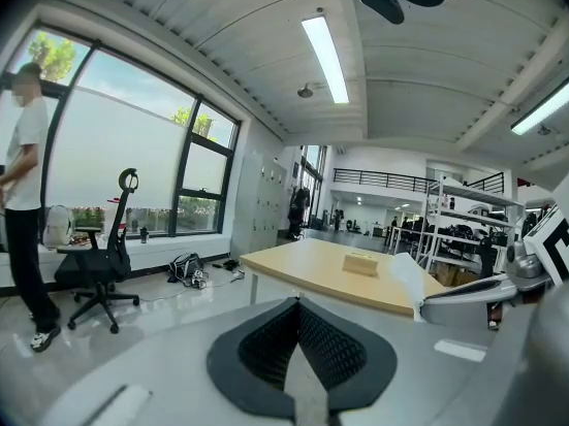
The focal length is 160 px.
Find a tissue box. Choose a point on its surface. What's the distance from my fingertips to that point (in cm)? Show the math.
Where the fingertips would meet: at (308, 295), depth ≈ 11.0 cm
Tissue box: at (359, 262), depth ≈ 70.0 cm
Forward = object depth − fingertip depth = 70.0 − 11.0 = 59.0 cm
Right of the fingertips ≈ 28.8 cm
Down from the fingertips ≈ 13.3 cm
Straight-line distance = √(forward² + right² + down²) = √(59.0² + 28.8² + 13.3²) = 67.0 cm
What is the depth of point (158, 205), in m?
1.609
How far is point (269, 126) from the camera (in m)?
2.769
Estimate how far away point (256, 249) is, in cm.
258.9
